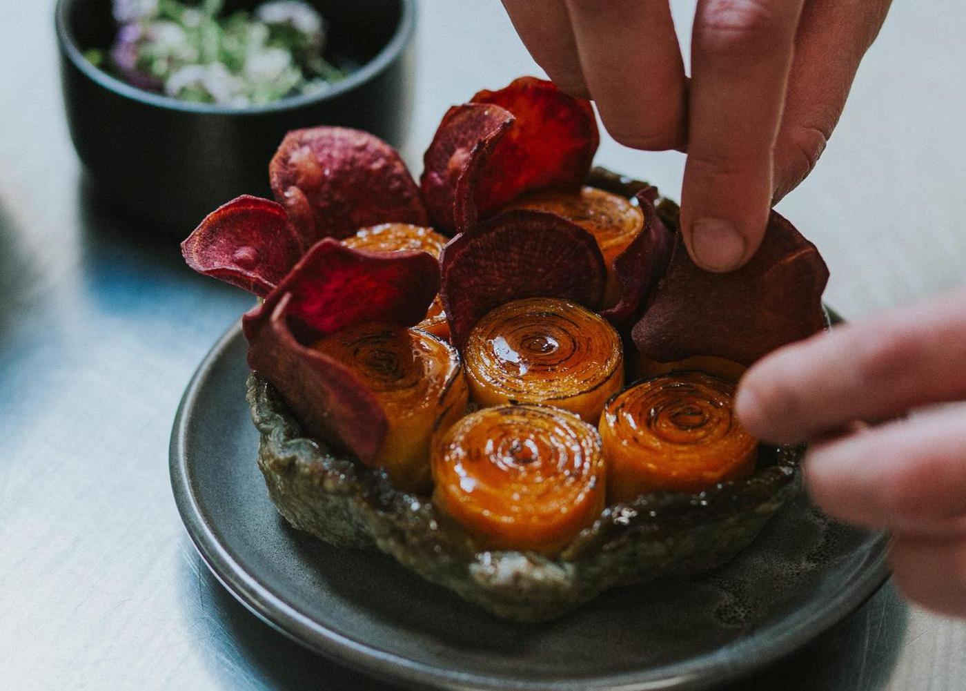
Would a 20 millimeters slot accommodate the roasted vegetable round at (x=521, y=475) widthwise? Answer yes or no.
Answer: no
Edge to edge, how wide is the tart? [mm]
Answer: 126 millimeters, roughly.
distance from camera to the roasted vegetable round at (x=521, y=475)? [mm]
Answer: 309 millimeters, roughly.
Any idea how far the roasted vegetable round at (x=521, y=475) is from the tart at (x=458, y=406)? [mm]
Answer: They're about 26 millimeters apart.
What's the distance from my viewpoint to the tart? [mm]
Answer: Roughly 329 millimeters.
